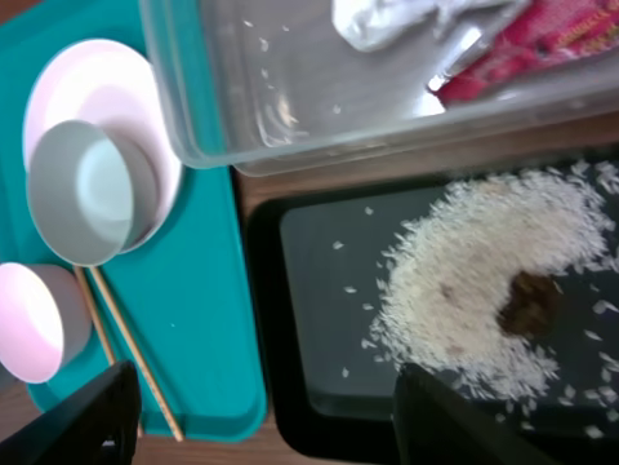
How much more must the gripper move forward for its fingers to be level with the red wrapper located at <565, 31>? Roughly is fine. In the pointing direction, the distance still to close between the jaws and the red wrapper located at <565, 31> is 7 inches.
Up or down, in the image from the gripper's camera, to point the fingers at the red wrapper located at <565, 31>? To be aimed dead at the red wrapper located at <565, 31>, I should move in my camera view up.
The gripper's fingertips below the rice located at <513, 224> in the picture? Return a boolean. True.
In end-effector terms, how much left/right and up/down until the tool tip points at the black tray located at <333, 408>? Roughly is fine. The alignment correction needed for the black tray located at <333, 408> in the end effector's frame is 2 inches right and 8 inches down.
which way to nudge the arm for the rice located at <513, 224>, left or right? To reach the rice located at <513, 224>, the hand has to go right.
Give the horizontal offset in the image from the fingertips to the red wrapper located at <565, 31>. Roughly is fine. The sideways correction needed to align the end effector with the red wrapper located at <565, 31> is 6 inches right.
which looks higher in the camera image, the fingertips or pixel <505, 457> In the camera image, the fingertips appear higher than pixel <505, 457>.
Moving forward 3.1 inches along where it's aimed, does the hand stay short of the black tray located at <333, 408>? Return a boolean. true
